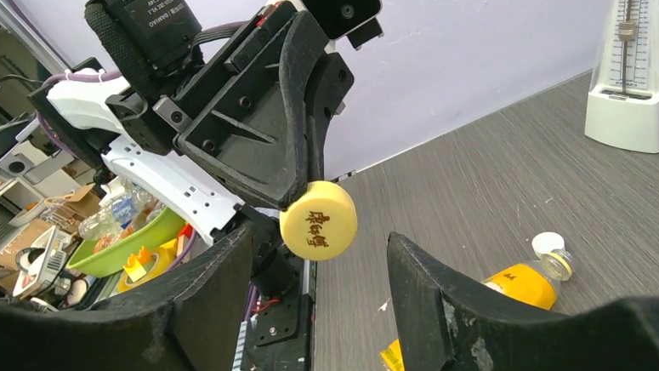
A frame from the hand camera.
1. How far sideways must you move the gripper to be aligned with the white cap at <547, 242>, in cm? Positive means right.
24.5
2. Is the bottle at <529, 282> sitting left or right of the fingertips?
right
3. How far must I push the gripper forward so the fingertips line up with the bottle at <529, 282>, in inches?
2.9
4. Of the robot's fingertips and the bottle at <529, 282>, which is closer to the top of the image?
the robot's fingertips
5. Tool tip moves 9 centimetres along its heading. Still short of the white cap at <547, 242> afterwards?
yep
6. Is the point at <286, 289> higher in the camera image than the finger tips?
nope
